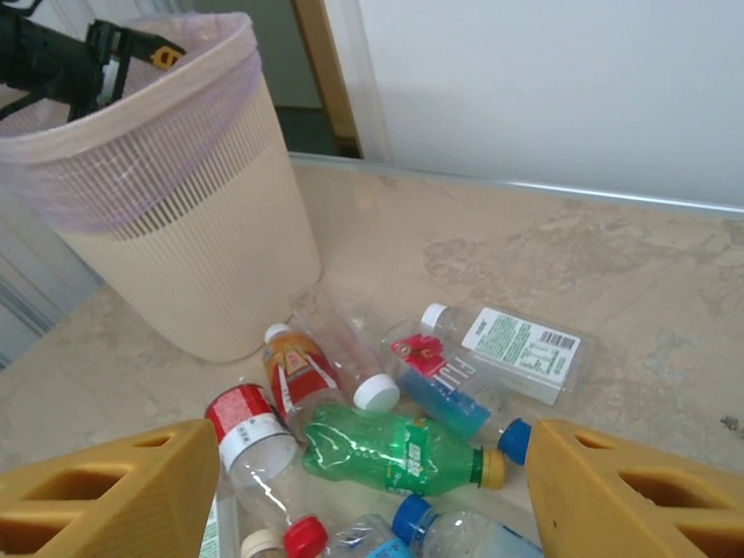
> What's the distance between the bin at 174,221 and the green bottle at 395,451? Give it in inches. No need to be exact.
10 in
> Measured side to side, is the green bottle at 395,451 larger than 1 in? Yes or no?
yes
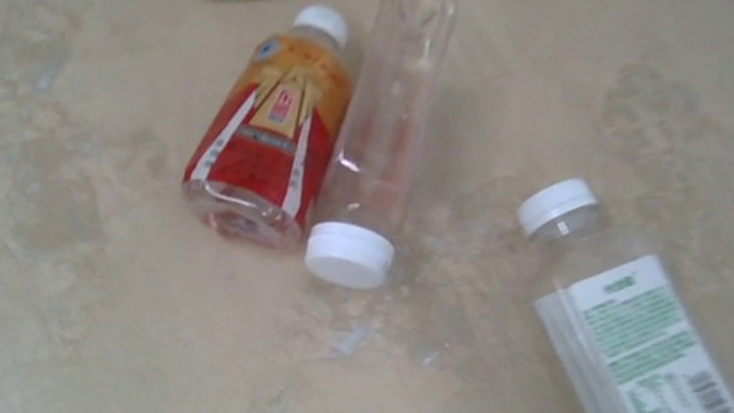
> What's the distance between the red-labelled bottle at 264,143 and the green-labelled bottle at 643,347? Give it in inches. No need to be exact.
8 in
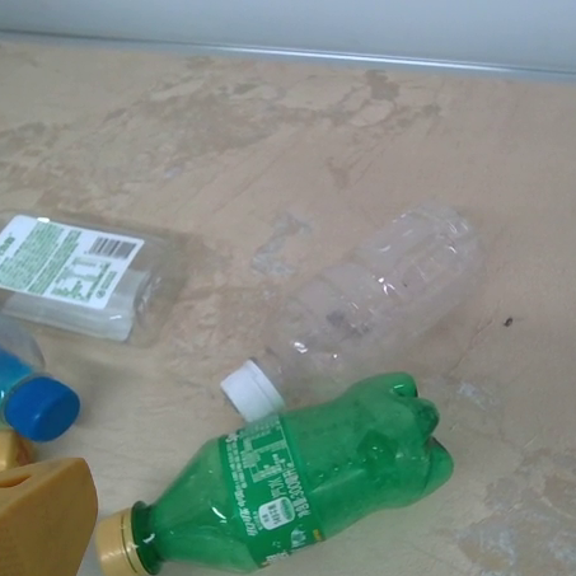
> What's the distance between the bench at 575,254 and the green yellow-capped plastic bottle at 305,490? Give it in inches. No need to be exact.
10 in
